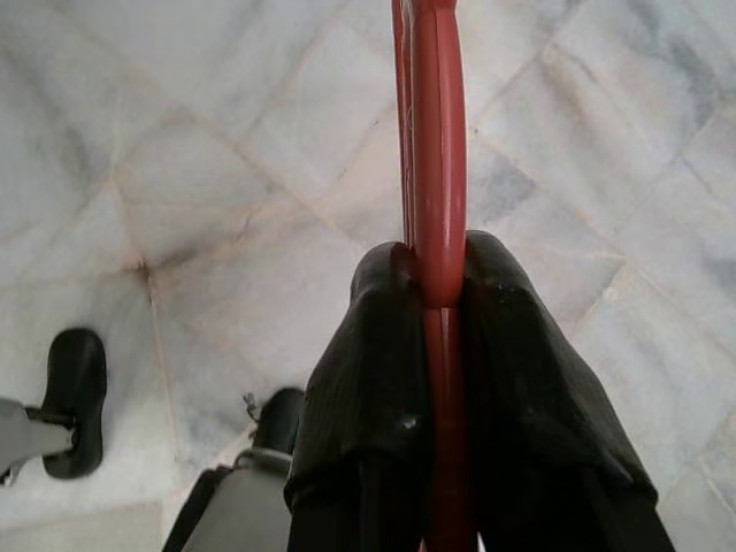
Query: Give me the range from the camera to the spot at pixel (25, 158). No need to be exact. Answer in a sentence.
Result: The spot at pixel (25, 158) is at a depth of 65 centimeters.
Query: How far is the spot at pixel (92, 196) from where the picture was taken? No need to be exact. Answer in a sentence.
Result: Measured from the camera, the spot at pixel (92, 196) is 65 centimeters away.
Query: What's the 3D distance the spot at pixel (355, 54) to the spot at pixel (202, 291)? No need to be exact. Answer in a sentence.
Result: The distance separating the spot at pixel (355, 54) and the spot at pixel (202, 291) is roughly 42 centimeters.
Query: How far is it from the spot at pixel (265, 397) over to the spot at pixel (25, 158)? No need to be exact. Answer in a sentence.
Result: distance from the spot at pixel (265, 397) to the spot at pixel (25, 158) is roughly 47 centimeters
